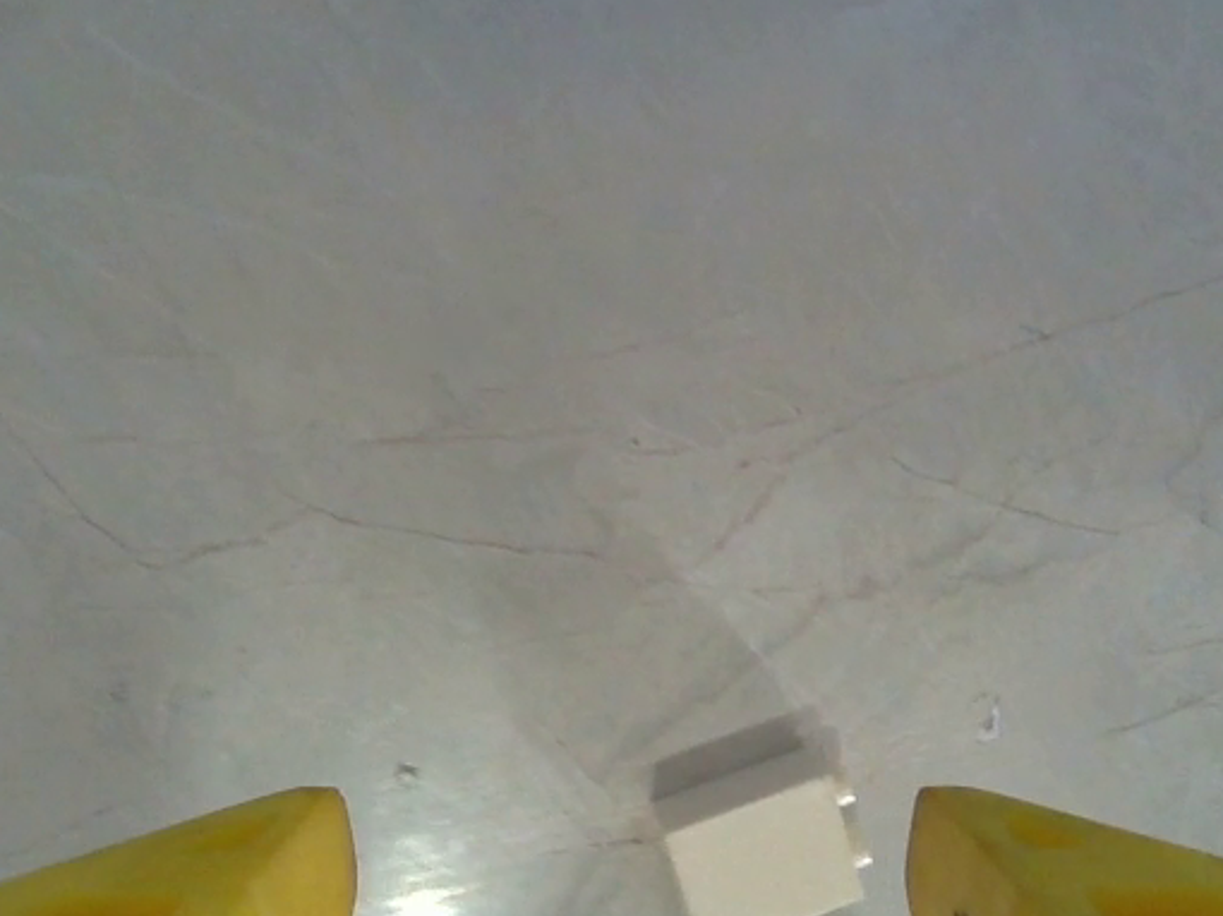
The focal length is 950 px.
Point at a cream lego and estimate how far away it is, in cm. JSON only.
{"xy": [761, 864], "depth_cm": 20.3}
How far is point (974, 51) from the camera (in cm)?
20.5
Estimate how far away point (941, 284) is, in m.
0.210
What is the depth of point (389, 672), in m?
0.201
